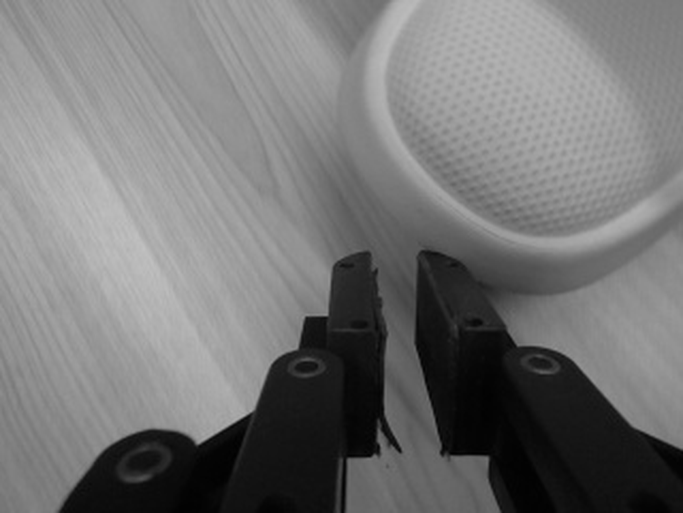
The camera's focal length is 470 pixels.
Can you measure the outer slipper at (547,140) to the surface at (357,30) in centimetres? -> Roughly 7 centimeters
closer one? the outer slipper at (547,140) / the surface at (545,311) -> The outer slipper at (547,140)
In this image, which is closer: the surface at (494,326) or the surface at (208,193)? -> The surface at (494,326)
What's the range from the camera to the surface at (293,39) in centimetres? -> Roughly 15 centimeters
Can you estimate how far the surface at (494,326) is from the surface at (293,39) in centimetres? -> Roughly 12 centimeters
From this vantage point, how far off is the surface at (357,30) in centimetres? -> Roughly 15 centimeters
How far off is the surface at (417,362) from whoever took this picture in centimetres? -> Roughly 13 centimeters
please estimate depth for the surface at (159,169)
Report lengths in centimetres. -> Roughly 14 centimeters
